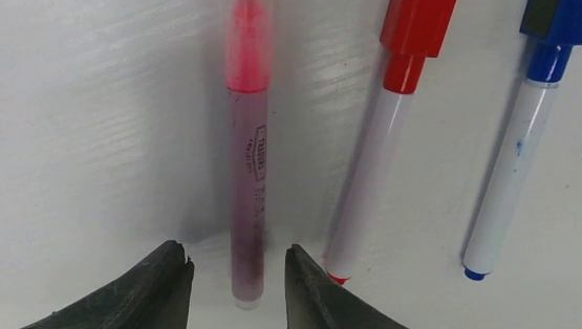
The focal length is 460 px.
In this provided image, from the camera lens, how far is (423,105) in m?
0.138

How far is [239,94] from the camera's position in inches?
4.94

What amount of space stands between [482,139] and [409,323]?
0.267ft

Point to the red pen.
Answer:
[369, 174]

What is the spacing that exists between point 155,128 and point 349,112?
57 mm

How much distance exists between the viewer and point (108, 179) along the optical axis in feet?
0.456

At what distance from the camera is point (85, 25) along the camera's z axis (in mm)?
117

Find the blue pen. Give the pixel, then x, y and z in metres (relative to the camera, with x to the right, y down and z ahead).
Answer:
(513, 174), at (0.067, 0.003, 0.144)

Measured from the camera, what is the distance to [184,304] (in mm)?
129

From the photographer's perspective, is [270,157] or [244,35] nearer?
[244,35]

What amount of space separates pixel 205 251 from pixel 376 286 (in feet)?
0.217

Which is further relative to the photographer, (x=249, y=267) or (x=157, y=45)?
(x=249, y=267)

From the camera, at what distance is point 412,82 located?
0.125 metres

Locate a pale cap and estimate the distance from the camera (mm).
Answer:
(249,6), 119 mm

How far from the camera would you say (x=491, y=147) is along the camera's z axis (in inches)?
5.79

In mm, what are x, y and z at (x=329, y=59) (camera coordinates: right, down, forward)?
(10, -29, 129)

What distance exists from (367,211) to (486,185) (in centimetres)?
4.0

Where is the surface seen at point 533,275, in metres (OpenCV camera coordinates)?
(0.091, 0.042, 0.176)

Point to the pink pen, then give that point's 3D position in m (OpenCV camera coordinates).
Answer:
(251, 152), at (-0.012, -0.003, 0.133)

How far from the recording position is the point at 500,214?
0.499ft
